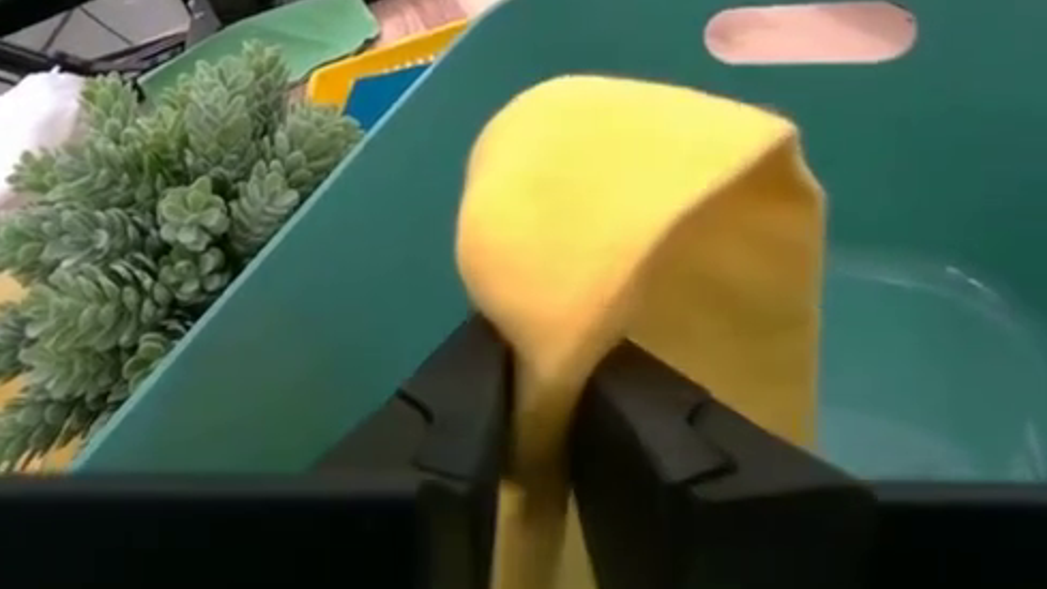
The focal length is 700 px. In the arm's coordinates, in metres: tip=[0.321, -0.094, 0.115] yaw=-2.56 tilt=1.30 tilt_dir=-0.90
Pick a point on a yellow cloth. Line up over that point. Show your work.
Yellow cloth: at (651, 236)
Spot straight below the gripper: (535, 337)
Error right in the image ~ 0.019 m
Error up in the image ~ -0.009 m, ignoring height (the point only appears above the landing spot because of the viewpoint)
Image right, in the arm's axes = (cos(yaw), sin(yaw)) = (cos(-2.56), sin(-2.56)) = (-0.836, -0.549)
Image up, in the arm's axes = (-sin(yaw), cos(yaw)) = (0.549, -0.836)
Move = error right * image right + error up * image up = 0.019 * (-0.836, -0.549) + (-0.009) * (0.549, -0.836) = (-0.021, -0.003) m
Goal = tip + move = (0.321, -0.094) + (-0.021, -0.003) = (0.300, -0.097) m
Distance to move = sqrt((-0.021)**2 + (-0.003)**2) = 0.021 m
Lined up to begin with (within 0.02 m)? 0.021 >= 0.02, so no
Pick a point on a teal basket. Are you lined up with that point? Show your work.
Teal basket: at (981, 195)
Spot straight below the gripper: (535, 337)
Error right in the image ~ 0.126 m
Error up in the image ~ 0.097 m
Image right, in the arm's axes = (cos(yaw), sin(yaw)) = (cos(-2.56), sin(-2.56)) = (-0.836, -0.549)
Image up, in the arm's axes = (-sin(yaw), cos(yaw)) = (0.549, -0.836)
Move = error right * image right + error up * image up = 0.126 * (-0.836, -0.549) + 0.097 * (0.549, -0.836) = (-0.052, -0.150) m
Goal = tip + move = (0.321, -0.094) + (-0.052, -0.150) = (0.269, -0.244) m
Distance to move = sqrt((-0.052)**2 + (-0.150)**2) = 0.159 m
Lined up (within 0.02 m)? 0.159 >= 0.02, so no
